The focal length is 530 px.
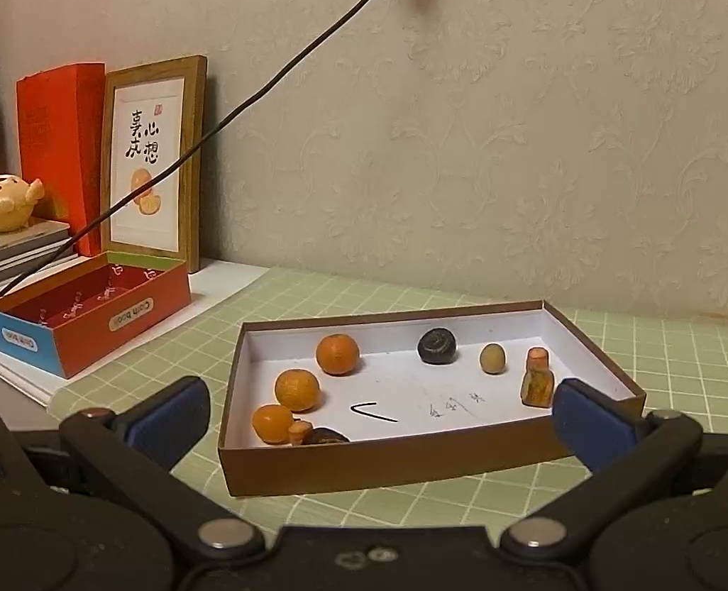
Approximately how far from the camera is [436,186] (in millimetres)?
690

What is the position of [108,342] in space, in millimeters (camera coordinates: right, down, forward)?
(-294, 57, 554)

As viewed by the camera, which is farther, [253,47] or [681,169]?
[253,47]

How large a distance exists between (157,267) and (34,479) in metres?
0.687

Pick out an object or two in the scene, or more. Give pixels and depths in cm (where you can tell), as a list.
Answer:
- black cable [283,73]
- shallow brown box [396,467]: 35.7 cm
- dark round fruit [436,345]: 52.2 cm
- small tan fruit [492,358]: 49.8 cm

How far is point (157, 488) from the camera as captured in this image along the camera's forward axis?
0.072 meters

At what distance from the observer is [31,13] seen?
0.959 m

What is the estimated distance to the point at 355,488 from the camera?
361 millimetres

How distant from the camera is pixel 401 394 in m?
0.479

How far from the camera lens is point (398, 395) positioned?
475mm

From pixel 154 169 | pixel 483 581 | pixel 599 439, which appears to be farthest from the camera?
pixel 154 169

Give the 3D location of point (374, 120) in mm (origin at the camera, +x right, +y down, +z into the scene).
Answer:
(13, -239, 695)

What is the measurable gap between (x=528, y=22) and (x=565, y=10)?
5.0cm

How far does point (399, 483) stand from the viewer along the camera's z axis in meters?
0.363

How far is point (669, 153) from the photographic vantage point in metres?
0.544

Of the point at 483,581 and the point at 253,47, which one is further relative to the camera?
the point at 253,47

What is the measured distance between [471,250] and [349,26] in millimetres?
354

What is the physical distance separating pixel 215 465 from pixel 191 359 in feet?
0.602
